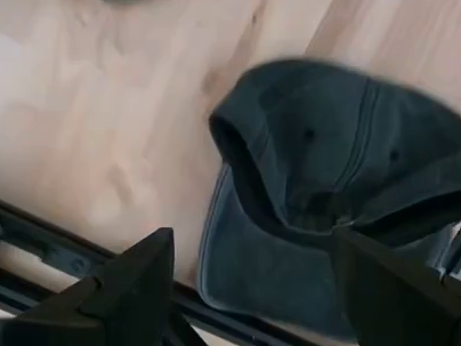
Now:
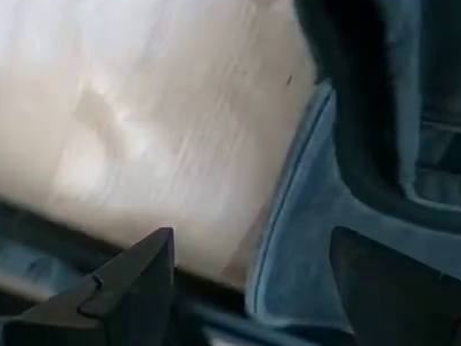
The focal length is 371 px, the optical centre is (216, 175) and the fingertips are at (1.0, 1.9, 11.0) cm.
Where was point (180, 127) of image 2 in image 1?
[163, 186]
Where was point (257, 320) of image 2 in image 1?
[209, 306]
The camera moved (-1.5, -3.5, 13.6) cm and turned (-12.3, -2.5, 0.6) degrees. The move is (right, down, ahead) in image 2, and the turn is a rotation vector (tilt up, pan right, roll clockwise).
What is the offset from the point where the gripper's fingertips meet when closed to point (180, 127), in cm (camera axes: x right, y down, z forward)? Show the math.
In image 1: (163, 186)
Lens distortion: small
Without the rotation = (163, 186) rotated by (12.3, 2.5, -0.6) degrees = (178, 106)
Disparity in y = 106 - 127 = -21 px
Pixels from centre = 106 - 175 = -69 px
Depth = (focal length * move down - pixels from centre * move ahead) / disparity = (371 * (-3.5) - (-69) * 13.6) / (-21) = (-1298.5 - (-938.4)) / (-21) = -360.1 / (-21) = 17.1 cm
Right of the camera = (x - centre x) * depth / focal length = (180 - 216) * 17.1 / 371 = -1.7 cm
Down from the camera = (y - centre y) * depth / focal length = (127 - 175) * 17.1 / 371 = -2.2 cm
From the fingertips = (right, down, depth) - fingertips = (-1.7, -2.2, 17.1) - (1.0, 1.9, 11.0) = (-2.7, -4.1, 6.1) cm
Between the fingers? no
